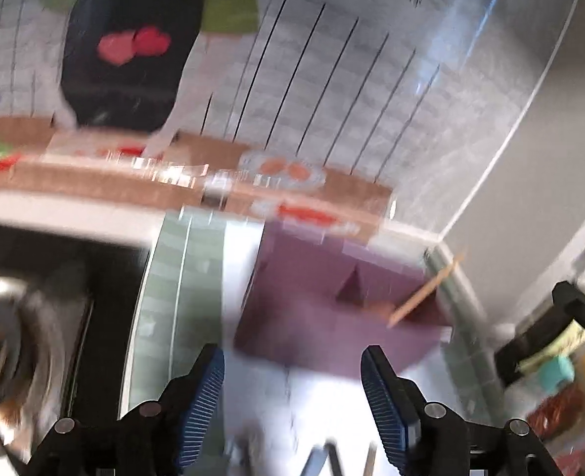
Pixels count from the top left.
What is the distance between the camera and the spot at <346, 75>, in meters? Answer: Maybe 0.319 m.
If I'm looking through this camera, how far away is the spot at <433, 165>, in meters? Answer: 0.414 m from the camera.
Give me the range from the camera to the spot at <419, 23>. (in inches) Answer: Around 10.8 in.
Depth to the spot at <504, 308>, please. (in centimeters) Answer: It's 35.6 cm away.
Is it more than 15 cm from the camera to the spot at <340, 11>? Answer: Yep
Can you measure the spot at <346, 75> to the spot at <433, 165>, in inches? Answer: Roughly 7.6 in in a straight line.
